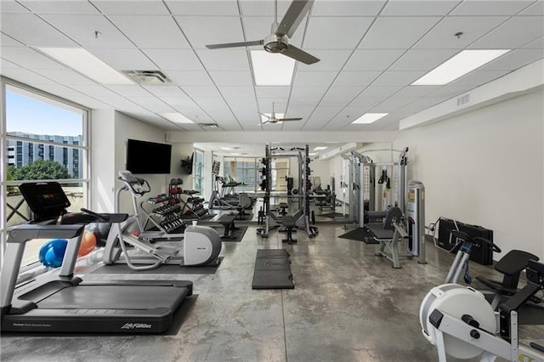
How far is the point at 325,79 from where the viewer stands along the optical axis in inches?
142

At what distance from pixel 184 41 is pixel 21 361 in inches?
123

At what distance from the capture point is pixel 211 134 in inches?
301

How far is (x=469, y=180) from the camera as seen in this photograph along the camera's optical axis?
464cm

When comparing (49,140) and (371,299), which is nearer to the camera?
(371,299)

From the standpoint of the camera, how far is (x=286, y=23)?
5.52 feet

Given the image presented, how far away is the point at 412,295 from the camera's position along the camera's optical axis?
3162 mm

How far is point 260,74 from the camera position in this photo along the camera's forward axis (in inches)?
137

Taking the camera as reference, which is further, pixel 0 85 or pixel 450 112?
pixel 450 112

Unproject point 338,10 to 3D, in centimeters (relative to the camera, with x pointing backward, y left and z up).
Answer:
(-209, -55, 140)

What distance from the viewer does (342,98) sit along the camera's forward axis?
14.6ft

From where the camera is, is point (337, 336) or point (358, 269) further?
point (358, 269)

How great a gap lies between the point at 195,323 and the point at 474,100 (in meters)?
5.08

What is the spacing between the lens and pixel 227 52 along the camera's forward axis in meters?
2.80

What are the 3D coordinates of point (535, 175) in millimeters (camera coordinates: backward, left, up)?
(-3529, -3671, 77)

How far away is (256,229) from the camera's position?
22.8ft

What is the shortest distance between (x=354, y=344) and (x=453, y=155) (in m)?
4.47

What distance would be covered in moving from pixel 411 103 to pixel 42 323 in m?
6.03

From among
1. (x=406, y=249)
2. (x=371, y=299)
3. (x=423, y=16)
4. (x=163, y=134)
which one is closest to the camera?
(x=423, y=16)

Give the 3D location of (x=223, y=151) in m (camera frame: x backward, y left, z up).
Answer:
(-13.52, 2.60, 1.56)

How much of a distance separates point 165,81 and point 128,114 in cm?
255

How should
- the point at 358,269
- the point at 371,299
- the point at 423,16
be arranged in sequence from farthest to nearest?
the point at 358,269 > the point at 371,299 > the point at 423,16

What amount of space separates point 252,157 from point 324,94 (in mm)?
12437
